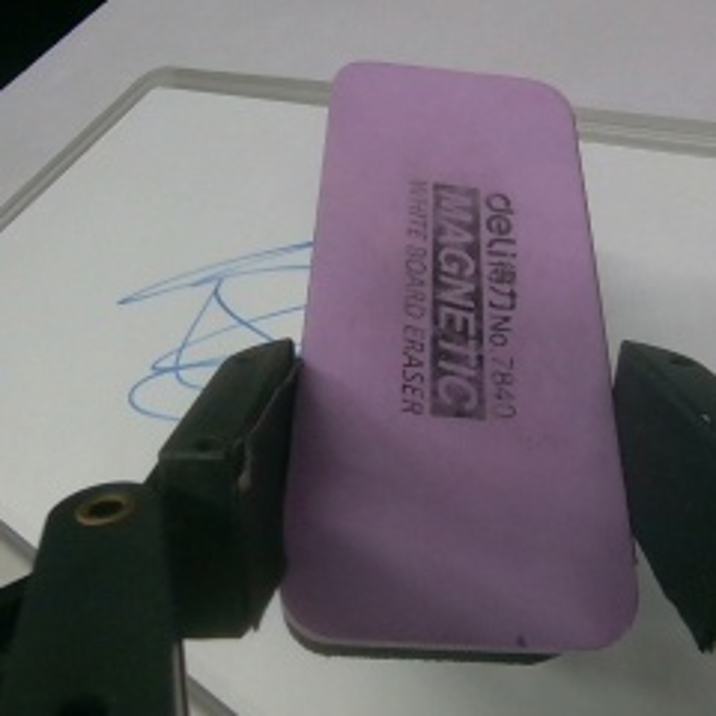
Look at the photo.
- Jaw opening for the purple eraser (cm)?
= 4.5
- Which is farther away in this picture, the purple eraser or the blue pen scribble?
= blue pen scribble
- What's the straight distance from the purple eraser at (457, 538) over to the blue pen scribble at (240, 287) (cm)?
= 20.0
